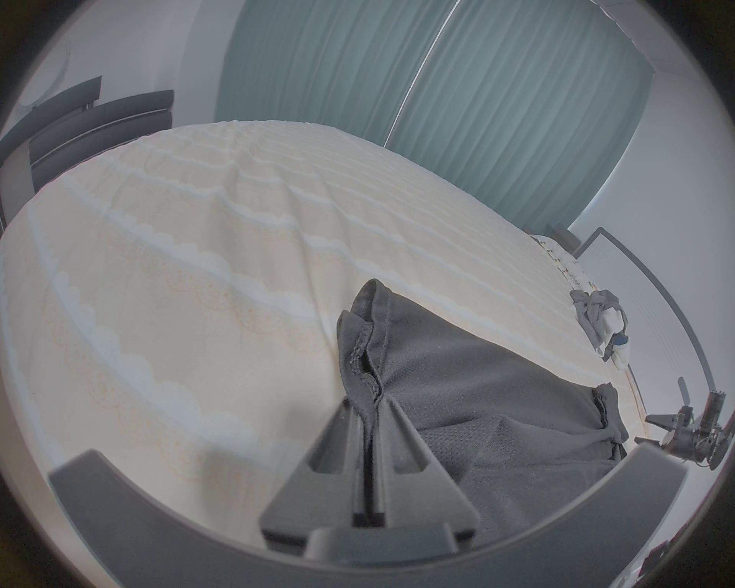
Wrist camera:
- Has the surface at [283, 457] got more than 16 centimeters of space between it and the camera?
- No
- Does the surface at [399, 174] fall at a range of less than 30 centimeters from the camera?
- No
- In three-dimensional space, how far apart are the surface at [423, 189] and the surface at [230, 454]? Measure in cm. Answer in a sentence.
- They're about 60.5 centimeters apart.
- What's the camera's distance to the surface at [203, 319]? Measure in cm. Answer in a sentence.
- The camera is 9.1 centimeters from the surface at [203, 319].
- Checking: how far is the surface at [457, 378] from my camera right now? Measure in cm. Tell me briefly.
- About 12.6 centimeters from the camera.
